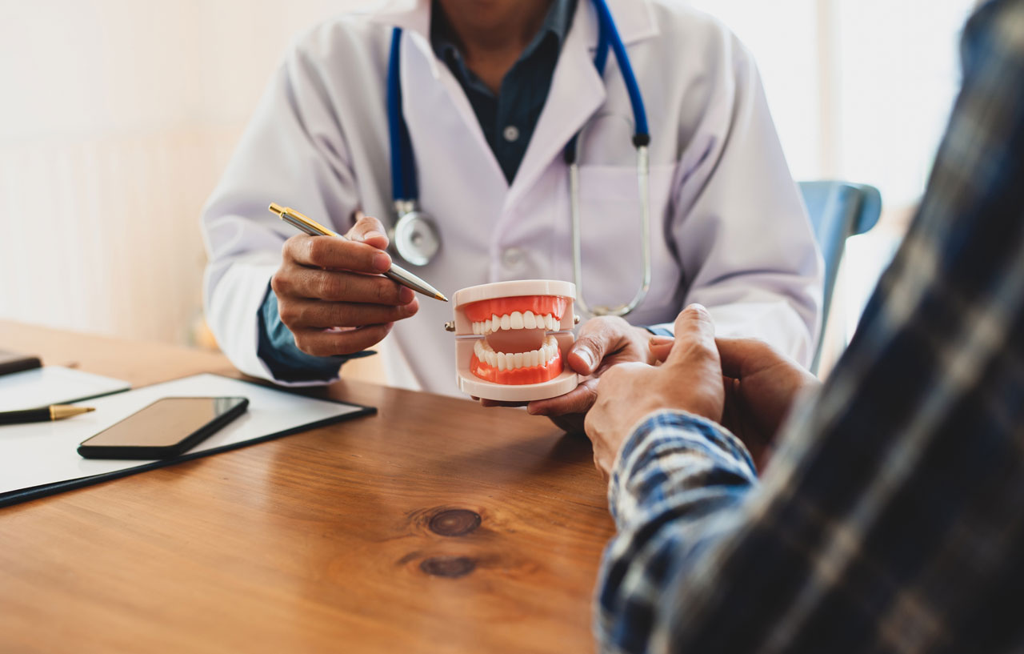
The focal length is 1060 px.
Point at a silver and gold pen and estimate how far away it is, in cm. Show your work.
Pixel: (324, 230)
Opposite edges: (270, 204), (446, 300)
Size in pixels = √((446 − 270)² + (300 − 204)²) = 200 px
True size ≈ 13.7 cm
Depth = focal length × true size ÷ size in pixels = 1060 × 13.7 ÷ 200 = 72.6 cm
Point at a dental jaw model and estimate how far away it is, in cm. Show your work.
Pixel: (514, 339)
Opposite edges: (462, 391), (574, 284)
Size in pixels = √((574 − 462)² + (391 − 284)²) = 155 px
True size ≈ 9.8 cm
Depth = focal length × true size ÷ size in pixels = 1060 × 9.8 ÷ 155 = 67.0 cm
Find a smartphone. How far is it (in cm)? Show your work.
Pixel: (164, 428)
Opposite edges: (80, 453), (248, 404)
Size in pixels = √((248 − 80)² + (453 − 404)²) = 175 px
True size ≈ 11.6 cm
Depth = focal length × true size ÷ size in pixels = 1060 × 11.6 ÷ 175 = 70.3 cm
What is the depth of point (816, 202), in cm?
99.5
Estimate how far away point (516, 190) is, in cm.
98.2
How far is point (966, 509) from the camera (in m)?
0.370
